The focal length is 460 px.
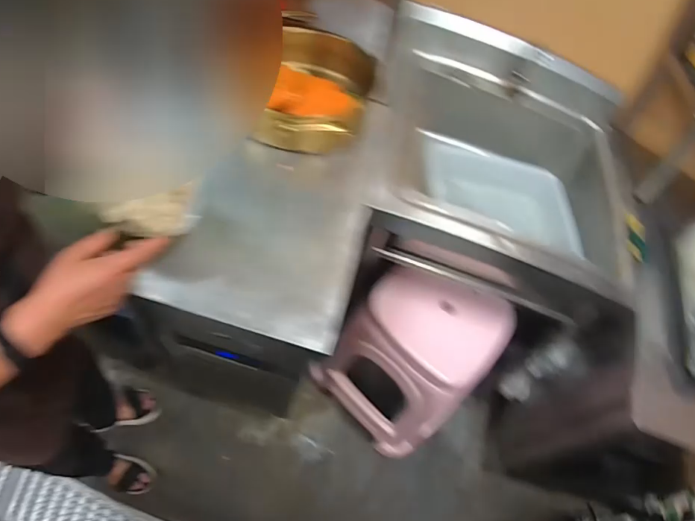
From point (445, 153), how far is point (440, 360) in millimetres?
444

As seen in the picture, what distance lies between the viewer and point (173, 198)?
22.93 inches

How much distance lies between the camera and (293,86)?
77.4 centimetres

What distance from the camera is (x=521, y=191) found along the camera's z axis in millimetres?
987

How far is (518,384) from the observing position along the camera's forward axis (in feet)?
3.94

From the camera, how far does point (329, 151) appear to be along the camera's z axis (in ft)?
2.75

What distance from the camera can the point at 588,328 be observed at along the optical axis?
913mm

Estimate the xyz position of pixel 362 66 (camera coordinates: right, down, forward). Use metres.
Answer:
(0.048, -0.385, 0.862)

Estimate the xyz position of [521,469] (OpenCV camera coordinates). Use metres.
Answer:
(0.548, 0.576, 1.186)

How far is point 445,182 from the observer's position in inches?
38.59

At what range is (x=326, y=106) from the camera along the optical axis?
32.93 inches

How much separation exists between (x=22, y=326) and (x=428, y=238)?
692 millimetres

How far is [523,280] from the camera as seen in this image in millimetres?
910

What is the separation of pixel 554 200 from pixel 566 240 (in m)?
0.10

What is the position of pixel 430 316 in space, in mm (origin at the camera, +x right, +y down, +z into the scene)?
(181, 114, 973)
